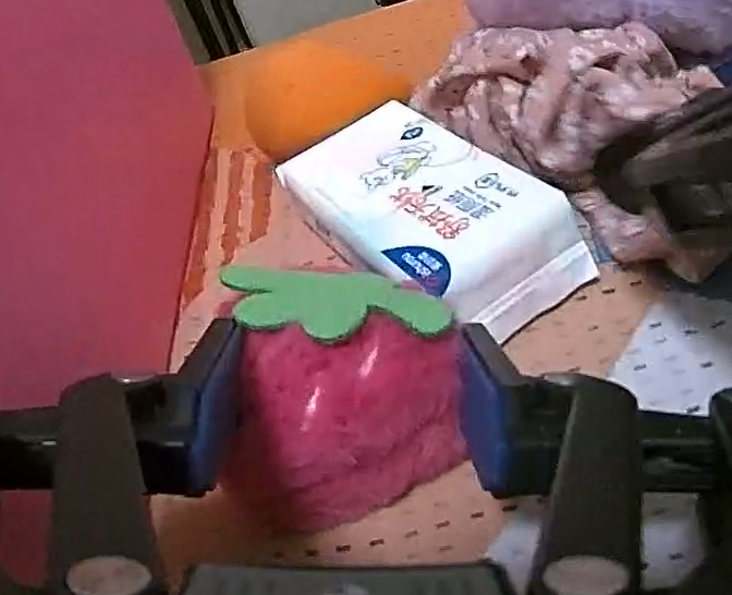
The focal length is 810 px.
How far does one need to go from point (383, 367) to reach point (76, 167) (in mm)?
90

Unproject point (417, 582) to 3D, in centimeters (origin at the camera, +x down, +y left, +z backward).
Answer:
(2.3, -0.4, -6.4)

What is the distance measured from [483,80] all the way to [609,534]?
154mm

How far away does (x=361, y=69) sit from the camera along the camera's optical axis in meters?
0.24

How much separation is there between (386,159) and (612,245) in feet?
0.21

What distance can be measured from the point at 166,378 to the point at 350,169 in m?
0.11

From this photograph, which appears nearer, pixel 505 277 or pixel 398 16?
pixel 505 277

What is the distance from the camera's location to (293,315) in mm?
149

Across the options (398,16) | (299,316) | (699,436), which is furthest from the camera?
(398,16)

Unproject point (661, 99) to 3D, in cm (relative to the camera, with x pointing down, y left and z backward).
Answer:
(-4.5, -7.1, -18.0)

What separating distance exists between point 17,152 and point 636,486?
13.3 cm

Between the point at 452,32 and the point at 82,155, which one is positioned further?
the point at 452,32

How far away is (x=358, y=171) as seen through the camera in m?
0.21

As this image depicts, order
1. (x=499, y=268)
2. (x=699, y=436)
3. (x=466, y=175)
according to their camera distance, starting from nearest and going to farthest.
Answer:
(x=699, y=436) → (x=499, y=268) → (x=466, y=175)

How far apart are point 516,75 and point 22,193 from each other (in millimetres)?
122

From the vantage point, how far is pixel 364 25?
0.33 m

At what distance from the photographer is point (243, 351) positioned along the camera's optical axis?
0.15 metres

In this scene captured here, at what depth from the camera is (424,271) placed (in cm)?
17.0

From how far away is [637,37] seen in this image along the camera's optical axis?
0.19 m

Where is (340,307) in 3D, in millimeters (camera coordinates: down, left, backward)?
(2, 5, -150)

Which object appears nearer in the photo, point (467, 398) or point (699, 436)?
point (699, 436)

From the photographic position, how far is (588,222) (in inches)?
7.26

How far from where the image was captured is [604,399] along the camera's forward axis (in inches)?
3.91
